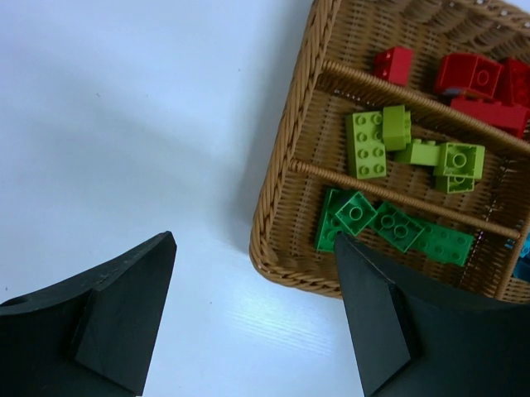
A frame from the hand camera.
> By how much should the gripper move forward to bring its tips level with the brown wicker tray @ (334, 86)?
7.7 in
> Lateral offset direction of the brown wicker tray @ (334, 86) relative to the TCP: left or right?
right
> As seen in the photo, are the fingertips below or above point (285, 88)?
below
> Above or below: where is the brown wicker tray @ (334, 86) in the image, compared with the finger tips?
above
